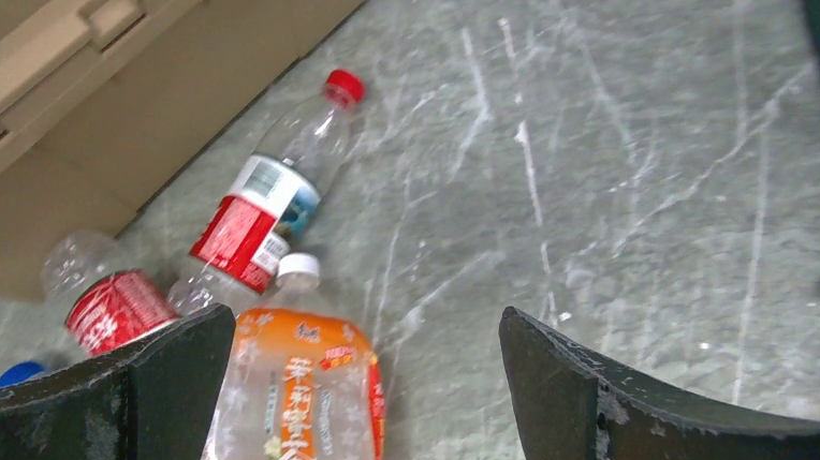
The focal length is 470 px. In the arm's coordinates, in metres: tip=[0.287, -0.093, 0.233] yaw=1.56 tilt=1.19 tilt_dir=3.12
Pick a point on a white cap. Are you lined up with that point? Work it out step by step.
White cap: at (298, 263)
Spot straight below the gripper: (367, 362)
Error right in the picture ≈ -0.052 m
Error up in the picture ≈ 0.071 m
Picture right, in the arm's axes = (cos(yaw), sin(yaw)) = (cos(1.56), sin(1.56)) = (0.011, 1.000)
Picture up, in the arm's axes = (-sin(yaw), cos(yaw)) = (-1.000, 0.011)
Move = error right × picture right + error up × picture up = -0.052 × (0.011, 1.000) + 0.071 × (-1.000, 0.011) = (-0.072, -0.051) m
Goal = tip + move = (0.287, -0.093) + (-0.072, -0.051) = (0.215, -0.144) m
Length of the move = √((-0.072)² + (-0.051)²) = 0.088 m
Lined up (within 0.02 m)? 0.088 ≥ 0.02, so no
